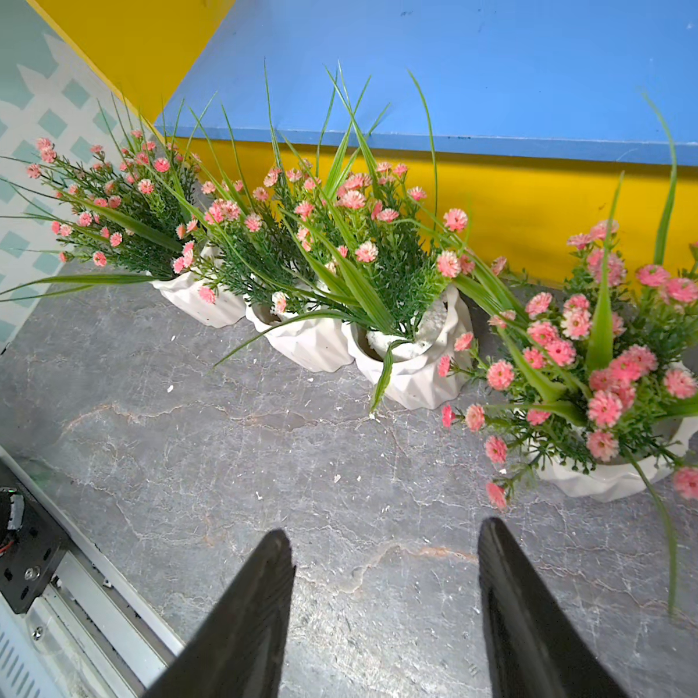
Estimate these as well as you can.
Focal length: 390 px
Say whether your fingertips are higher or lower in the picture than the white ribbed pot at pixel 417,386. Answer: lower
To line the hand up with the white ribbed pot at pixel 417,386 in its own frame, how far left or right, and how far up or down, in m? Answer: right 0.027, down 0.062
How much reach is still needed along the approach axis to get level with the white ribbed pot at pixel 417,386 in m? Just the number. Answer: 0.168
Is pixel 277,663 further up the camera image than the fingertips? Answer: no
